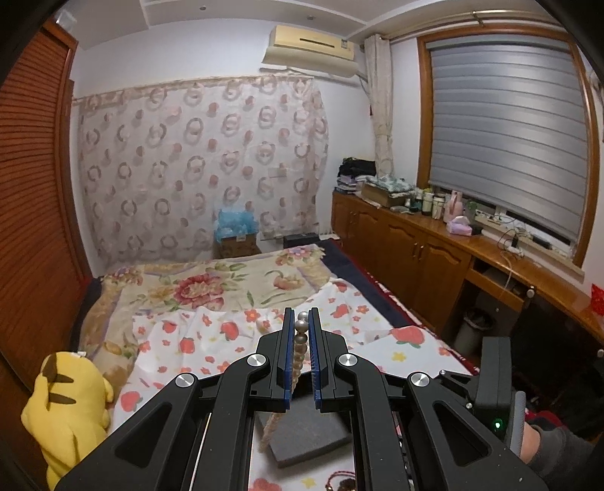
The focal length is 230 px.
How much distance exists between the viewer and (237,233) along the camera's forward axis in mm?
1915

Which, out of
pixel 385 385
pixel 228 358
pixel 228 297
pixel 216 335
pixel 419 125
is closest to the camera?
pixel 385 385

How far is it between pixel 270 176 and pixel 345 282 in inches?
52.14

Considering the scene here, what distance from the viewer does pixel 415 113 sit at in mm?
1562

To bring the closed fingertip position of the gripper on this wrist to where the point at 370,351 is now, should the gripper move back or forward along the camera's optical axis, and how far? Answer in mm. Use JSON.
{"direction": "forward", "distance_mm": 307}

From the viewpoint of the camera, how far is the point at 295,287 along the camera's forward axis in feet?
3.802

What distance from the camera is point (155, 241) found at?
1.773 meters

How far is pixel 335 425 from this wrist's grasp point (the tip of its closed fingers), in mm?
280

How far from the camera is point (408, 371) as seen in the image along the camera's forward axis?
0.382 m

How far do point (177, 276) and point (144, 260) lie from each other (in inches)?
37.74

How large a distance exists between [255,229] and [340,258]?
917 millimetres

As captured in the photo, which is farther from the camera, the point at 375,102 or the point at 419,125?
the point at 375,102

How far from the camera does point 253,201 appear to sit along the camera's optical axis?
2.040m

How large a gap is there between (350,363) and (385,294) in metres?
1.099

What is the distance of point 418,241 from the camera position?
1418 millimetres

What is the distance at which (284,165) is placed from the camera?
6.497 feet

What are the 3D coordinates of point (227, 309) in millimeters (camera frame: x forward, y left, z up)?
(969, 329, -231)

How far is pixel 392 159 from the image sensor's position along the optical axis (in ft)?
6.347

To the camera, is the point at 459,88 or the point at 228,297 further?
the point at 459,88

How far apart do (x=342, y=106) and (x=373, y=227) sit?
1270 millimetres

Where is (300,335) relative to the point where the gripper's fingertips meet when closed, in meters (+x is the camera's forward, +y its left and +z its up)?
(-0.018, 0.001, -0.005)

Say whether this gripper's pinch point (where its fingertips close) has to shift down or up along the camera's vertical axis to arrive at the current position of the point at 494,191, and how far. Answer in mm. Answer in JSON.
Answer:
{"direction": "up", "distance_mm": 497}

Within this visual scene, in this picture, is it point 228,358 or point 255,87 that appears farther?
point 255,87

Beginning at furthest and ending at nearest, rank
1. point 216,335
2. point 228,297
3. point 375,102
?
point 375,102, point 228,297, point 216,335

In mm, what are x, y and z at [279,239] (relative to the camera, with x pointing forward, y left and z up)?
(2239, 219, 167)

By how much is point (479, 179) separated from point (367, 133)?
127.8 cm

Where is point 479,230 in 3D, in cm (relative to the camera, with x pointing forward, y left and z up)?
(127.3, -124.8, 18.2)
